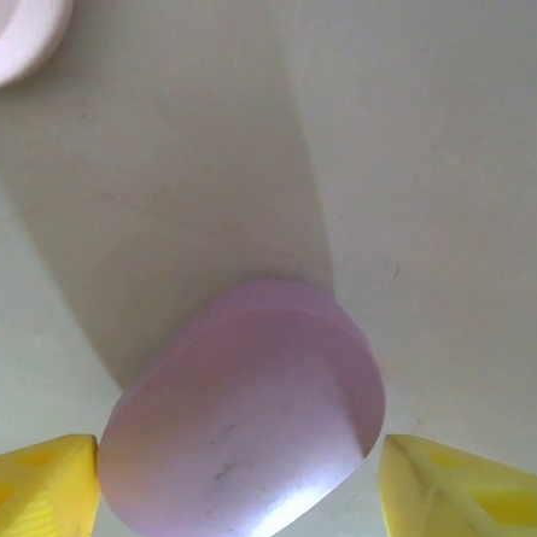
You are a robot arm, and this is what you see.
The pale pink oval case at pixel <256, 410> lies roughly 1.8 cm from the fingertips.
